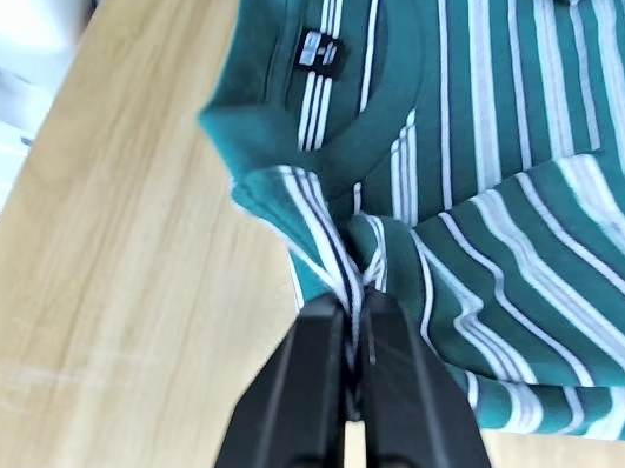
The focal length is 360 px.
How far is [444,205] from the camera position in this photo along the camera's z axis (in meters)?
0.14

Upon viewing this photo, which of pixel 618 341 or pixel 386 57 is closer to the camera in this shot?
pixel 618 341

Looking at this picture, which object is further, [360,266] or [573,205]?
[573,205]

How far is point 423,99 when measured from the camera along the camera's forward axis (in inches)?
6.35

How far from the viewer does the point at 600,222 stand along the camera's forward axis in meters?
0.14

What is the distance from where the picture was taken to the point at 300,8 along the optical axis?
154 millimetres

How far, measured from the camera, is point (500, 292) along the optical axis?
128 mm

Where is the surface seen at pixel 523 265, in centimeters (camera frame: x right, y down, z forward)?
(7.9, 1.2, 13.1)

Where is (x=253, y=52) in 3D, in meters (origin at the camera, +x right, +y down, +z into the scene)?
(-0.022, -0.068, 0.144)

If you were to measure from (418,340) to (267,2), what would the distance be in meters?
0.14

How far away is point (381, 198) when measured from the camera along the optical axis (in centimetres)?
14.0

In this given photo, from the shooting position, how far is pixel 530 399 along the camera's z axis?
4.52 inches

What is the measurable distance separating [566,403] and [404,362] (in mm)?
99

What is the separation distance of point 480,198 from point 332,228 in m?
0.08

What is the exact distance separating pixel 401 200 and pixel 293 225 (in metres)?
0.06

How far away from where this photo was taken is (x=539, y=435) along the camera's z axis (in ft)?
0.39

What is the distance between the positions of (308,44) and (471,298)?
118 mm

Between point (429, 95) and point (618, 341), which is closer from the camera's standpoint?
point (618, 341)

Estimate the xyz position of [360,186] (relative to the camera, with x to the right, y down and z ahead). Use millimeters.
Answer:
(19, -18, 140)

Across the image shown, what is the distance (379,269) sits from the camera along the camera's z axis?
0.10 m

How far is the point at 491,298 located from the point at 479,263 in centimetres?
1.3
